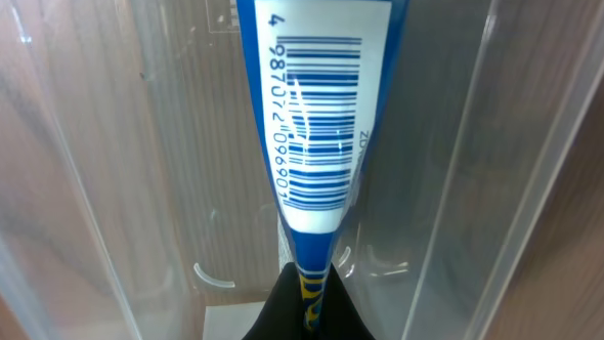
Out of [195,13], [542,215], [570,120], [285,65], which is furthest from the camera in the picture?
[542,215]

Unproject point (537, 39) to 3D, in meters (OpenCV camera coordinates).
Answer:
(0.124, -0.069, 0.170)

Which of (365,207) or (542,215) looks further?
(542,215)

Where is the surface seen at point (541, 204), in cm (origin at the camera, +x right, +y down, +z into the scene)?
(17.2, 2.5, 23.4)

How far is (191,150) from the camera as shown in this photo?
0.171 m

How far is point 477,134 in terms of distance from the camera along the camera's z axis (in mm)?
195

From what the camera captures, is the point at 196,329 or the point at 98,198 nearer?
the point at 98,198

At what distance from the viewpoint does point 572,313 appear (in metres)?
0.321

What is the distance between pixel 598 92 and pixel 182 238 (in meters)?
0.264

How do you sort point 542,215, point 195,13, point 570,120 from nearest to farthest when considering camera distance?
point 195,13, point 570,120, point 542,215

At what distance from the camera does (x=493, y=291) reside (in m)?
0.279

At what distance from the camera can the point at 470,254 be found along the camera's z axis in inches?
9.84

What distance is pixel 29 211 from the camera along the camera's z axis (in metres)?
0.175

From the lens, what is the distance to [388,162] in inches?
7.66

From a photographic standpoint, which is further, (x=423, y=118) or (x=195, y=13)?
(x=423, y=118)

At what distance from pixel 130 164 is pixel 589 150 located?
28.3cm

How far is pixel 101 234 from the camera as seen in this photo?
18.9 cm

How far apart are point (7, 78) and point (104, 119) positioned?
0.039 m

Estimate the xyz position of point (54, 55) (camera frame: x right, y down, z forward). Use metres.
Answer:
(-0.104, -0.048, 0.140)

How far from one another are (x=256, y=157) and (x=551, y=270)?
0.274 m

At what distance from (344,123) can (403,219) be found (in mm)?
173

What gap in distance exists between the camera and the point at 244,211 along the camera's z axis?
0.196 metres

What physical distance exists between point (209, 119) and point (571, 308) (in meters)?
0.378
